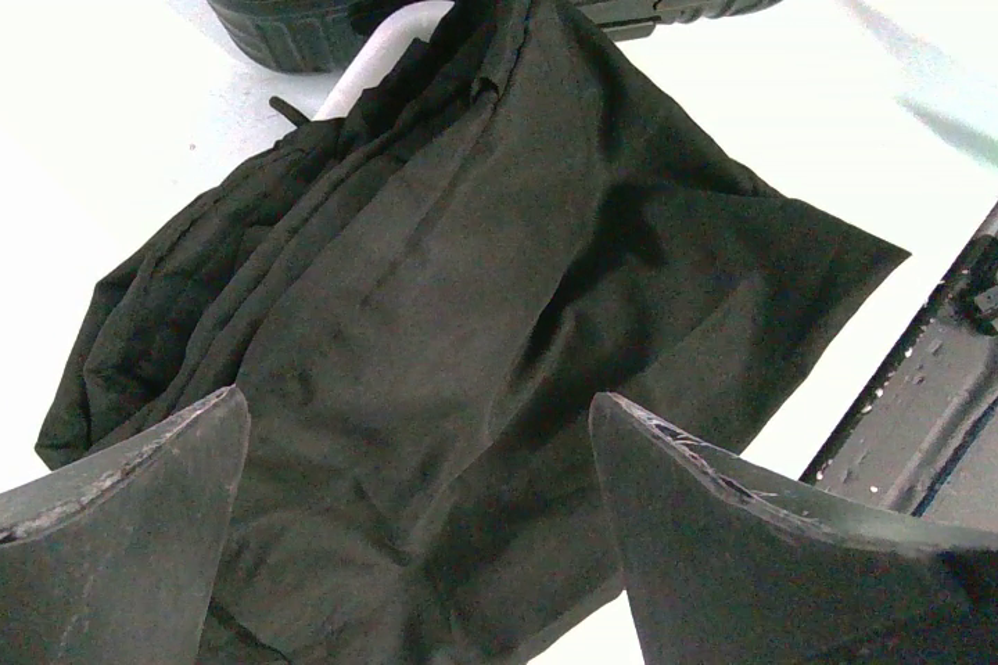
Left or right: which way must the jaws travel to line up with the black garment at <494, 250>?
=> right
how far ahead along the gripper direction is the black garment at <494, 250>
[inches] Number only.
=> 3.6
